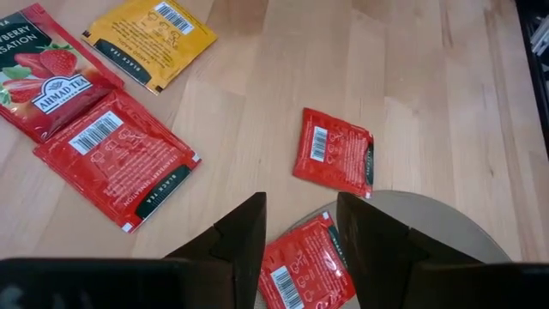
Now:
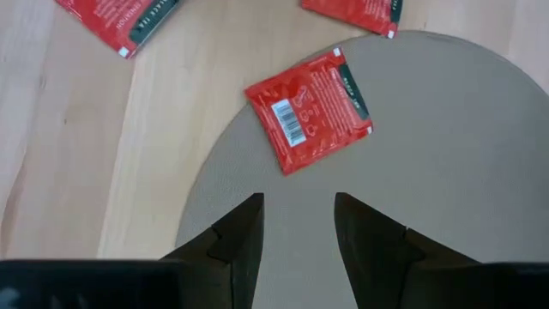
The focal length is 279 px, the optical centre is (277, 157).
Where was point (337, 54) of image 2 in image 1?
[326, 217]
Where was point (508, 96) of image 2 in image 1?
[463, 241]
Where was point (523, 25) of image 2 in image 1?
[461, 181]
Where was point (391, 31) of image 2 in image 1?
[368, 193]
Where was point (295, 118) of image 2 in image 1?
[293, 286]
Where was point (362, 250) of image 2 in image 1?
on the gripper
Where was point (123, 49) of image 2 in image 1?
[127, 225]
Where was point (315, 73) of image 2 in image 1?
[308, 237]
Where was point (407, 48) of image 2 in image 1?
[381, 206]
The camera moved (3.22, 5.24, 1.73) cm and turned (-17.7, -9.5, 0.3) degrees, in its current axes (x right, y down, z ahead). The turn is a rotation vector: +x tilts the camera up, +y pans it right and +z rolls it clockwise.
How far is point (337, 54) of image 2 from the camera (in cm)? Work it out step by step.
Match in image 1: (326, 217)
Lens distortion: small
Corrected for the turn = (326, 217) rotated by (17.7, 9.5, -0.3) degrees = (375, 130)
Disparity in y = 130 - 54 = 76 px
Pixels from centre = 130 - 157 = -27 px
Depth = (focal length * move down - pixels from centre * move ahead) / disparity = (279 * 5.24 - (-27) * 1.73) / 76 = (1461.96 - (-46.71)) / 76 = 1508.67 / 76 = 19.9 cm
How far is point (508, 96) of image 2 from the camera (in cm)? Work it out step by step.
Match in image 1: (463, 241)
Lens distortion: small
Corrected for the turn = (463, 241) rotated by (17.7, 9.5, -0.3) degrees = (528, 156)
Disparity in y = 156 - 96 = 60 px
Pixels from centre = 156 - 157 = -1 px
Depth = (focal length * move down - pixels from centre * move ahead) / disparity = (279 * 5.24 - (-1) * 1.73) / 60 = (1461.96 - (-1.73)) / 60 = 1463.69 / 60 = 24.4 cm
